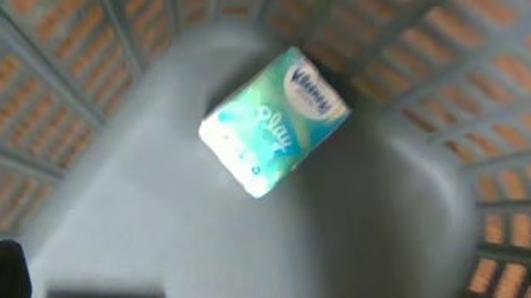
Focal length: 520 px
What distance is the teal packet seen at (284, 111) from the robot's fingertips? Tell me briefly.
Approximately 7.9 inches.
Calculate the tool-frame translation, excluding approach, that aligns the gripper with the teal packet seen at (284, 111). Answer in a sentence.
You'd move 0.2 inches to the right and 2.7 inches down.
